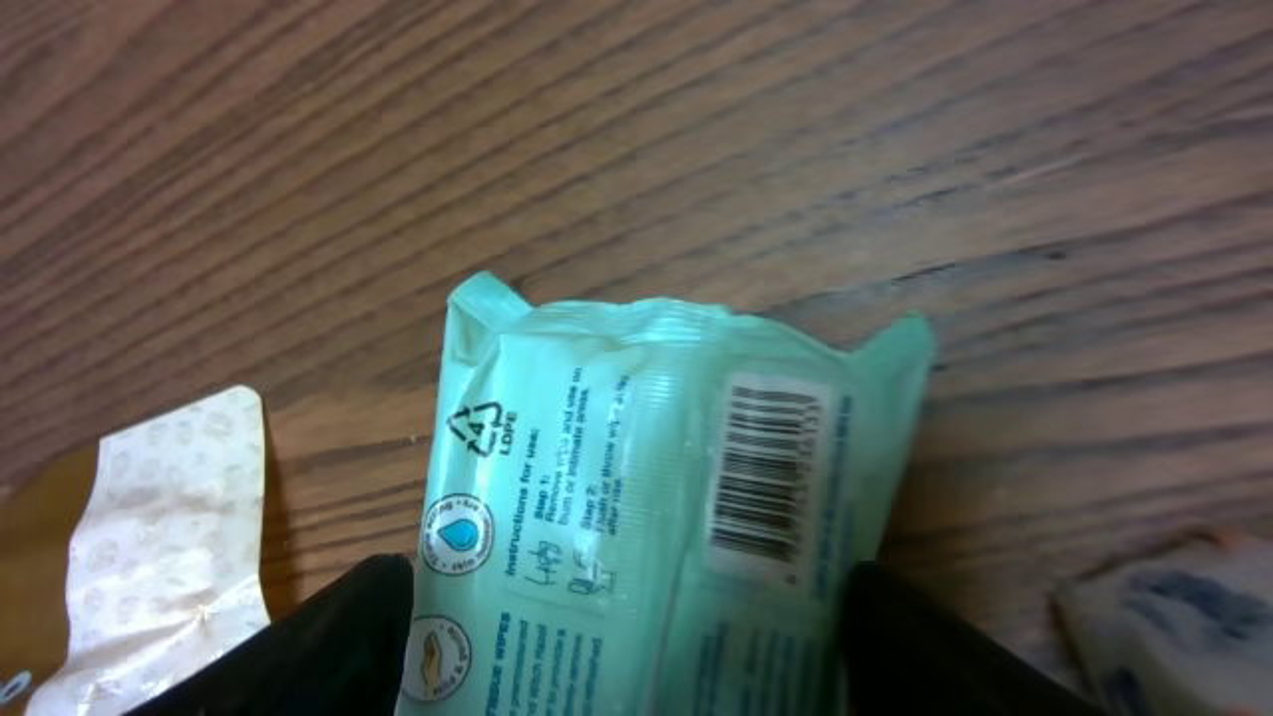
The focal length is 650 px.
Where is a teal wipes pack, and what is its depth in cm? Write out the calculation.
Pixel: (657, 496)
Opposite edges: (427, 492), (882, 537)
Apparent span = √((882 - 427)² + (537 - 492)²) = 457 px
Real span ≈ 7.1 cm
Distance from the camera = focal length × real span / apparent span = 650 × 7.1 / 457 = 10.1 cm
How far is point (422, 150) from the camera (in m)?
0.139
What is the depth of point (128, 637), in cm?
12.4
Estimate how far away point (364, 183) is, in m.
0.142
